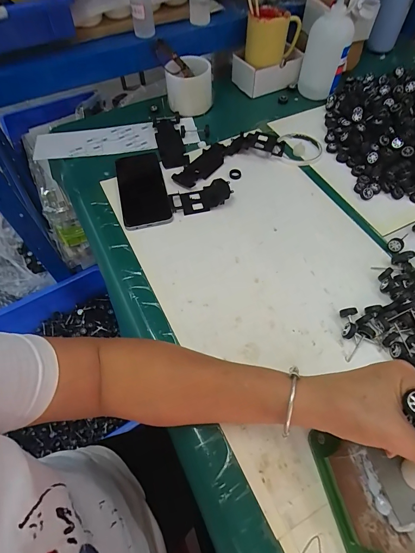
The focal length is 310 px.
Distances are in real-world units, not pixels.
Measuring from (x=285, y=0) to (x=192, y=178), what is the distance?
46.3 cm

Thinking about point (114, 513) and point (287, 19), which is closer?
point (114, 513)

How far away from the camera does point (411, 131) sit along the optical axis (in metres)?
0.507

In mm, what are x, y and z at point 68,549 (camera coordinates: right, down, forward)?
(-96, 188, 216)

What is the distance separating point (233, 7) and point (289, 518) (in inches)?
32.66

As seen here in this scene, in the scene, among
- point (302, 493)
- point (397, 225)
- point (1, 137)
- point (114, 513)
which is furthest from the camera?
point (1, 137)

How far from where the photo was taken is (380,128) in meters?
0.527

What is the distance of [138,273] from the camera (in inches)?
17.03

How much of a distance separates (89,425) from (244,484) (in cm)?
69.4

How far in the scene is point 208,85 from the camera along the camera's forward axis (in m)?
0.598

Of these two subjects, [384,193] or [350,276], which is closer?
[350,276]

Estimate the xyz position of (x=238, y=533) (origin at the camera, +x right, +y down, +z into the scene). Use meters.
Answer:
(0.028, 0.235, 0.287)

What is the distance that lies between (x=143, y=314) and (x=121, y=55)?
446mm

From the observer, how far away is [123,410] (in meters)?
0.311

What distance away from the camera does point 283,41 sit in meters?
0.613

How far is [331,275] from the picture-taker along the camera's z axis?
429 millimetres

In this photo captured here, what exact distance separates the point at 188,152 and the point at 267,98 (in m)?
0.234

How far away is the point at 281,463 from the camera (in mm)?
313

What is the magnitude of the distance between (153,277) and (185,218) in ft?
0.378

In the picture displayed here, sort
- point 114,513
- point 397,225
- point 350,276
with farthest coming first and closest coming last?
point 397,225, point 350,276, point 114,513

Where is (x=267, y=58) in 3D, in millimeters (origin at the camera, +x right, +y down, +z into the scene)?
(122, -443, 638)

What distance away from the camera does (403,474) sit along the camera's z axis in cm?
27.0

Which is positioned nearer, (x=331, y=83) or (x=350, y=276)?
(x=350, y=276)
